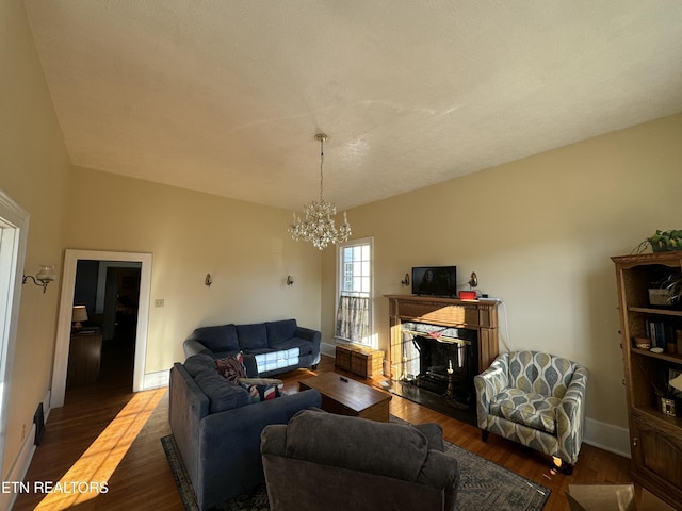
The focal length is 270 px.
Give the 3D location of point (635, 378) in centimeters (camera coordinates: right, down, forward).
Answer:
(257, 107, 238)

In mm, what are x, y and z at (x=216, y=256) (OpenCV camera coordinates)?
(-2298, 10, 5043)

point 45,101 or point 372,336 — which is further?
point 372,336

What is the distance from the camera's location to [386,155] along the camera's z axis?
3.44 metres

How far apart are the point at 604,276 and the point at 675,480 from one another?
168 cm

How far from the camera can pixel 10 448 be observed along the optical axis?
6.47 feet

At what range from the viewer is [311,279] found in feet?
20.9

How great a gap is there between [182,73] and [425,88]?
6.22 ft

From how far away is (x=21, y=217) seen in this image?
1787 mm

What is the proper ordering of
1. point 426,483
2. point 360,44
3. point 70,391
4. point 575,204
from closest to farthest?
point 426,483
point 360,44
point 575,204
point 70,391

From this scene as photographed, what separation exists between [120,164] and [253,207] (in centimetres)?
218

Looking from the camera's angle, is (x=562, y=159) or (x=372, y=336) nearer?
(x=562, y=159)

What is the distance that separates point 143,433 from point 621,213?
18.1ft

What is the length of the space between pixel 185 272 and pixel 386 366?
3866mm

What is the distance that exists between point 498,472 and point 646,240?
2519 millimetres

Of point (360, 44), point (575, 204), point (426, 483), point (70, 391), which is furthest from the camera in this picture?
point (70, 391)

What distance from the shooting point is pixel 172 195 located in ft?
15.1

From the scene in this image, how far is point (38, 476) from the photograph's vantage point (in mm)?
2264

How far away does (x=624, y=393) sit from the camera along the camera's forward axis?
8.85 feet

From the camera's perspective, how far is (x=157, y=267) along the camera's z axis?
4.41 metres

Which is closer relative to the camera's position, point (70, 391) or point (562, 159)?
point (562, 159)

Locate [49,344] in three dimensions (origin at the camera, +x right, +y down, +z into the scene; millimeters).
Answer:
(-3598, 1098, 3363)

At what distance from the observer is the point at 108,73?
2.09 metres
